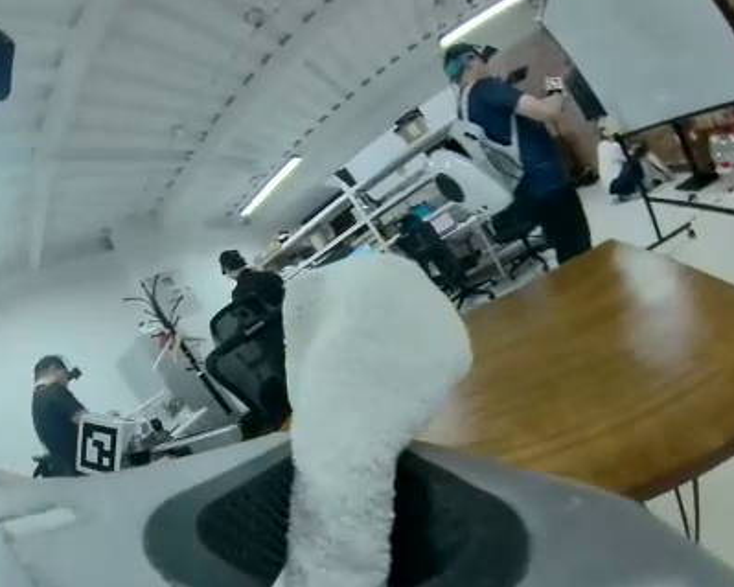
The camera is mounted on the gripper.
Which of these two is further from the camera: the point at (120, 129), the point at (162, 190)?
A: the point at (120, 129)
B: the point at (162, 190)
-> B: the point at (162, 190)
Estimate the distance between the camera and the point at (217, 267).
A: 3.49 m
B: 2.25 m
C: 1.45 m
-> A: 3.49 m
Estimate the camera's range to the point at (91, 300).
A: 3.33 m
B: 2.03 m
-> B: 2.03 m
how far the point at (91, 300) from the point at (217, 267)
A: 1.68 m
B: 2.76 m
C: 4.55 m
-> A: 1.68 m
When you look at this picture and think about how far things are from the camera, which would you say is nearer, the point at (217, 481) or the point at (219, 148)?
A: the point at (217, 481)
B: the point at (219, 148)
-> A: the point at (217, 481)
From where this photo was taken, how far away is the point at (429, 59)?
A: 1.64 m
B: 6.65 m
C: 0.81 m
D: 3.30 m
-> D: 3.30 m
